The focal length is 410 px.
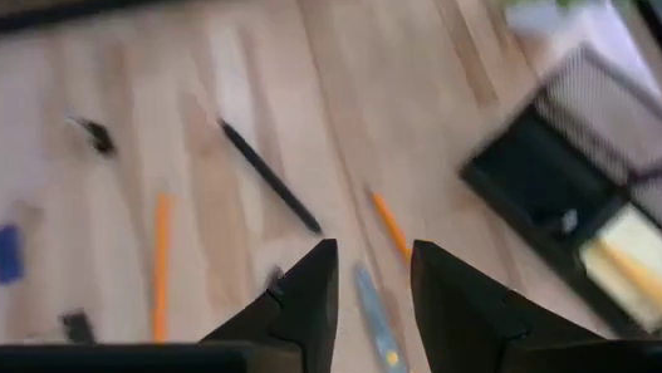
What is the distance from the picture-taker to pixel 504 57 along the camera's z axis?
0.41 m

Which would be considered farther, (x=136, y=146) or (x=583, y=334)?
(x=136, y=146)

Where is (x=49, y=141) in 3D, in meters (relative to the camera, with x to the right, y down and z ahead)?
(-0.269, -0.043, 0.397)

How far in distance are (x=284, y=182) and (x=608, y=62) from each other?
0.35m

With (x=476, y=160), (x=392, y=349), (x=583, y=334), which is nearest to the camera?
(x=583, y=334)

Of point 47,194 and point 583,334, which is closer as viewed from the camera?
point 583,334

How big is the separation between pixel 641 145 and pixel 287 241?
0.972 ft

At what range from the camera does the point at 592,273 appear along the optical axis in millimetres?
330

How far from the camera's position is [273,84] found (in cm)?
41.0

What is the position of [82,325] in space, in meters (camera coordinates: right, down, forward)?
(-0.202, 0.113, 0.335)

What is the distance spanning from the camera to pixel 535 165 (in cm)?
36.7

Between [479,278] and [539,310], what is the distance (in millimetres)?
14

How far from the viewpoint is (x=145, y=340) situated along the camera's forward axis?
0.34 metres

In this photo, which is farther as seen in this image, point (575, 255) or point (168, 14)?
point (168, 14)

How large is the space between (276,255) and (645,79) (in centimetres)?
40.3

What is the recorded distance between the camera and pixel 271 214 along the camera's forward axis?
36.9cm

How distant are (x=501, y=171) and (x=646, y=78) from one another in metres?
0.19

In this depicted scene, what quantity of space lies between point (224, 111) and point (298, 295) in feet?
1.17

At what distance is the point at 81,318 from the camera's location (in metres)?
0.34

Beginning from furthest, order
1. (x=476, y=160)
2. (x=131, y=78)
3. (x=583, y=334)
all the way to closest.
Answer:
(x=131, y=78) → (x=476, y=160) → (x=583, y=334)

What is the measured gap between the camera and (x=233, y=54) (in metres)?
0.42

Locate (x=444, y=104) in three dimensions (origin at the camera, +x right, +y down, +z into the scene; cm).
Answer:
(11.1, -8.0, 39.8)

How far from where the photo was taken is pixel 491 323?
6.4cm
